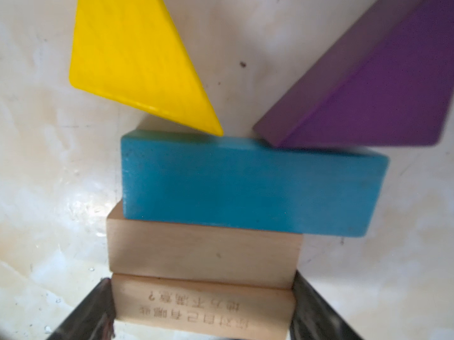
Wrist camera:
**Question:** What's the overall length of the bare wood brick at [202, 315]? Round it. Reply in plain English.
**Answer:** Roughly 7 centimetres.

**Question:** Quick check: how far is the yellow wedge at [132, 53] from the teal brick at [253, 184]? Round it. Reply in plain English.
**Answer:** About 5 centimetres, straight-line.

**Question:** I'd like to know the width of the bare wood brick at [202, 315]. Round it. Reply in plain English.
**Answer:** That'd be about 2 centimetres.

